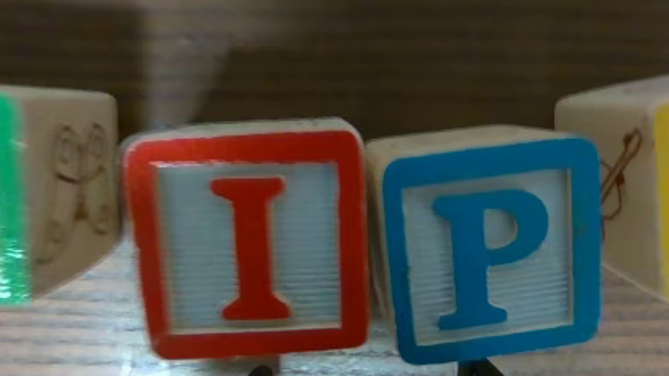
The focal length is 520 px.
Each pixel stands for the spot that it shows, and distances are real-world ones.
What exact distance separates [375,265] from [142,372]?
5.7 centimetres

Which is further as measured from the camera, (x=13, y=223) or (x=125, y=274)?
(x=125, y=274)

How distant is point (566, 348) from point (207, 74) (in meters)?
0.088

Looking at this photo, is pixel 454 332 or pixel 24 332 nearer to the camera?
pixel 454 332

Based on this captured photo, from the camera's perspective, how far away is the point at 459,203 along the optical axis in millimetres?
67

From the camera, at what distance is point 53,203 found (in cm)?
7.2

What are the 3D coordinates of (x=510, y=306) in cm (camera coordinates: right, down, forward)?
(2.4, 1.6, 6.9)

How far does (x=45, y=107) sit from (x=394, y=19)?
5.6 centimetres

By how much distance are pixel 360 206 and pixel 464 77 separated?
0.133ft

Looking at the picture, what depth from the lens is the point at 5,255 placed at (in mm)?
66

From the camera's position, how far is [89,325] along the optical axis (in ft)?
0.327

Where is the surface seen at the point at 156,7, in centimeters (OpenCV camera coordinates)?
(-3.0, -3.0, 9.1)

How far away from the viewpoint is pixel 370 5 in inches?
3.60

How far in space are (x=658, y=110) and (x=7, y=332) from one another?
0.382 feet

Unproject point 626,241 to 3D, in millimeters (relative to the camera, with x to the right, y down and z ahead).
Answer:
(44, 8, 76)

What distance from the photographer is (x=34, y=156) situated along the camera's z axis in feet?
0.221

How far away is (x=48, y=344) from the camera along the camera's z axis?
10.0 cm

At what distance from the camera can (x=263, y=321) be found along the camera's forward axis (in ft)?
0.223

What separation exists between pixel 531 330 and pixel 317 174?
37mm

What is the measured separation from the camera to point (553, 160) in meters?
0.066

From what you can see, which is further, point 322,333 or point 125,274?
point 125,274
